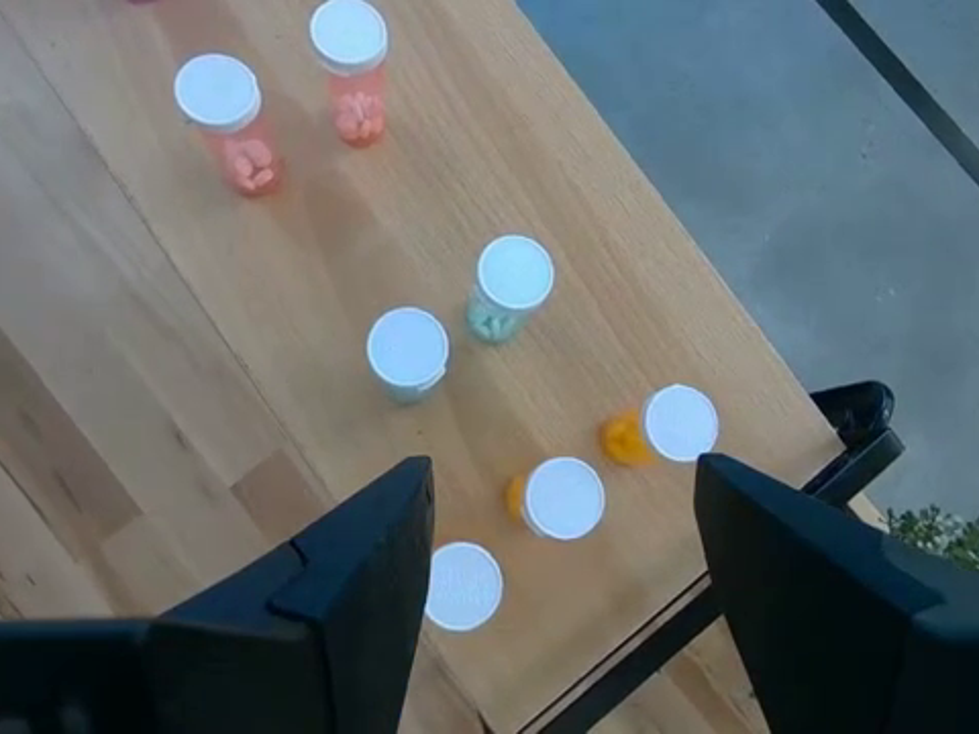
**Question:** Looking at this frame, should the TCP go left to align with the white cap at (466, 584)? (yes/no)
**Answer:** yes

**Question:** how far is the bottle at (217, 88) off the gripper centerline, left or right in m? Round it.
**Answer:** left 0.11

**Question:** Give the along-axis distance from the fingertip plane to the white cap at (466, 584). Report lengths in m. Round it.
**Answer:** 0.07

**Question:** Does the TCP fall short of the bottle at (217, 88) after 0.11 meters along its heading? (yes/no)
**Answer:** yes

